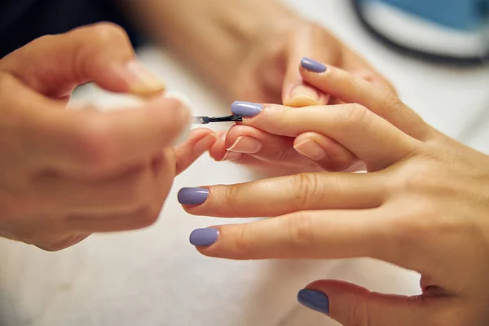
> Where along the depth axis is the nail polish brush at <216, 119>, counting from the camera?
Looks like 24.7 cm.
